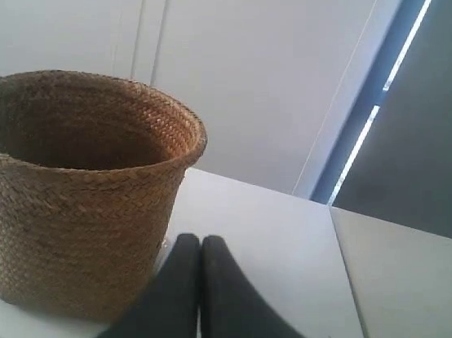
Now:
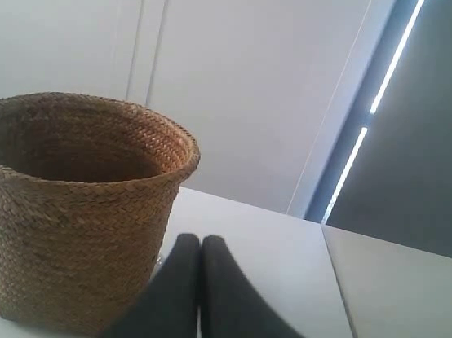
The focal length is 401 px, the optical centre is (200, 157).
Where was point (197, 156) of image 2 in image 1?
[204, 141]
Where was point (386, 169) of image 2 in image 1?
[397, 149]
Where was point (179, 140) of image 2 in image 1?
[186, 122]
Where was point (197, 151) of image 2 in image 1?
[204, 135]
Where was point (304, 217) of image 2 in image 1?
[311, 197]
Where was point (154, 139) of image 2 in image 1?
[159, 120]
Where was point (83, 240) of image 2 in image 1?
[85, 228]
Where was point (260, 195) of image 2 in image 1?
[267, 174]
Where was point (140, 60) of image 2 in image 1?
[145, 34]
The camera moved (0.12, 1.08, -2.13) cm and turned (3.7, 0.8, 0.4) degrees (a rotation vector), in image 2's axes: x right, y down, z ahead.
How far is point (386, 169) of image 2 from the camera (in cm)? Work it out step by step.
In image 1: (397, 149)
Lens distortion: small
Corrected for the turn = (397, 149) rotated by (-3.7, -0.8, -0.4) degrees = (390, 174)
Parallax in y = 174 − 169 = 5 px, too small to triangulate
Estimated depth ≈ 119.7 cm
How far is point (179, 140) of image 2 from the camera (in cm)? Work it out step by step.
In image 1: (186, 122)
Lens distortion: small
Corrected for the turn = (186, 122) rotated by (-3.7, -0.8, -0.4) degrees = (180, 148)
Parallax in y = 148 − 140 = 8 px, too small to triangulate
Estimated depth ≈ 53.4 cm
